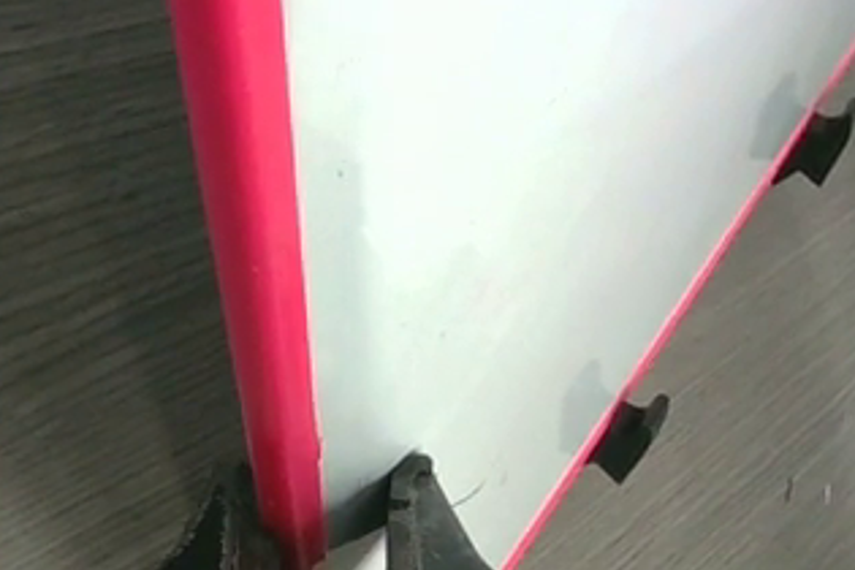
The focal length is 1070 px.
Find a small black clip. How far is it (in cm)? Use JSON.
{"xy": [631, 432], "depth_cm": 30.8}
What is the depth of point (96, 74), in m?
0.216
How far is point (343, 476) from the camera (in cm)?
13.3
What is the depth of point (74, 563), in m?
0.216
